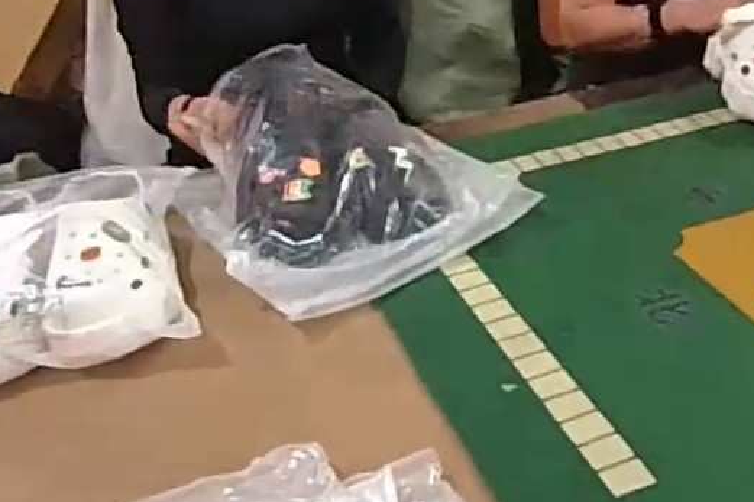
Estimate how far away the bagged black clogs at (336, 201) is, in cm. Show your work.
Edges: (215, 85), (483, 243)
Actual span ≈ 35.9 cm
Span in the image = √((483 − 215)² + (243 − 85)²) = 311 px
Focal length ≈ 850 px
Depth = focal length × actual span / span in the image = 850 × 35.9 / 311 = 98.1 cm
